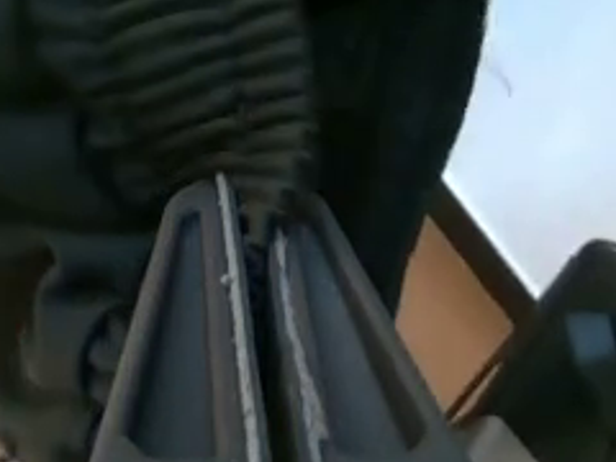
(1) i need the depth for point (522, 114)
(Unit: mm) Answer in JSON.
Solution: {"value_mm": 1598}
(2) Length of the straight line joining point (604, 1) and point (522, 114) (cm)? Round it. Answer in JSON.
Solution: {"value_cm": 26}
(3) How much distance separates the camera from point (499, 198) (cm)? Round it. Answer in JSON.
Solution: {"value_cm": 173}
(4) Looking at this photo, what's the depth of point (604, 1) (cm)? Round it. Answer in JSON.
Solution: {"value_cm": 141}
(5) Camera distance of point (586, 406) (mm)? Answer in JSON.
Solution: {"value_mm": 576}
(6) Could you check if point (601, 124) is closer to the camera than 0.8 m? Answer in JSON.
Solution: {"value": false}
